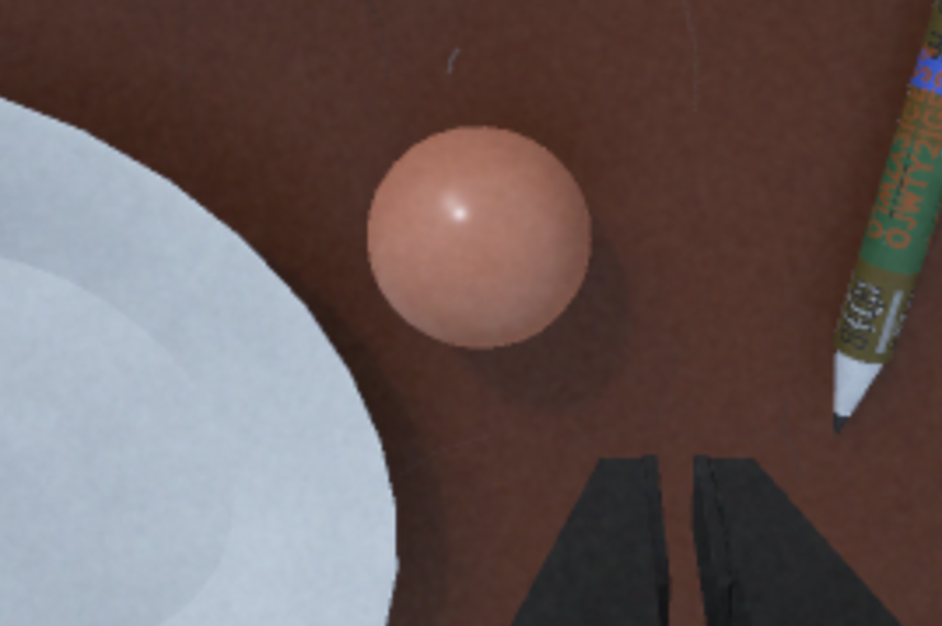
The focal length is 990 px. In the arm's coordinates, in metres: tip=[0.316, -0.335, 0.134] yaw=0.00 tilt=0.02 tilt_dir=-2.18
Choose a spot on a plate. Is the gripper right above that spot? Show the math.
Plate: at (19, 466)
Where the gripper would land: (647, 239)
Offset right in the picture ≈ -0.147 m
Offset up in the picture ≈ -0.056 m
Picture right, in the arm's axes = (cos(yaw), sin(yaw)) = (cos(0.00), sin(0.00)) = (1.000, 0.000)
Picture up, in the arm's axes = (-sin(yaw), cos(yaw)) = (0.000, 1.000)
Move = offset right × picture right + offset up × picture up = -0.147 × (1.000, 0.000) + (-0.056) × (0.000, 1.000) = (-0.147, -0.056) m
Target = tip + move = (0.316, -0.335) + (-0.147, -0.056) = (0.169, -0.391) m
Distance to move = √((-0.147)² + (-0.056)²) = 0.157 m
Lined up (within 0.02 m)? 0.157 ≥ 0.02, so no
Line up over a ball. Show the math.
Ball: at (478, 236)
Where the gripper would land: (647, 239)
Offset right in the picture ≈ -0.031 m
Offset up in the picture ≈ 0.016 m
Picture right, in the arm's axes = (cos(yaw), sin(yaw)) = (cos(0.00), sin(0.00)) = (1.000, 0.000)
Picture up, in the arm's axes = (-sin(yaw), cos(yaw)) = (0.000, 1.000)
Move = offset right × picture right + offset up × picture up = -0.031 × (1.000, 0.000) + 0.016 × (0.000, 1.000) = (-0.031, 0.016) m
Target = tip + move = (0.316, -0.335) + (-0.031, 0.016) = (0.285, -0.319) m
Distance to move = √((-0.031)² + 0.016²) = 0.035 m
Lined up already (within 0.02 m)? 0.035 ≥ 0.02, so no
